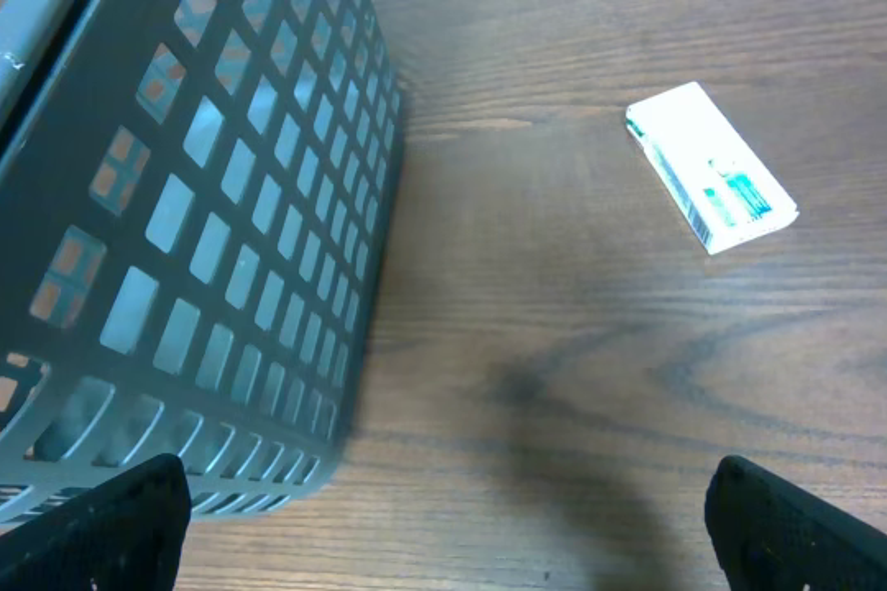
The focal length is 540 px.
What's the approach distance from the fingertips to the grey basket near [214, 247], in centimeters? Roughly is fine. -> It's 11 centimeters.
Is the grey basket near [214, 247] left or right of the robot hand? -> It's left for the grey basket near [214, 247].
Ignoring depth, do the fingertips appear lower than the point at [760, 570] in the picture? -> No.
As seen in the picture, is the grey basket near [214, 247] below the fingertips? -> No.
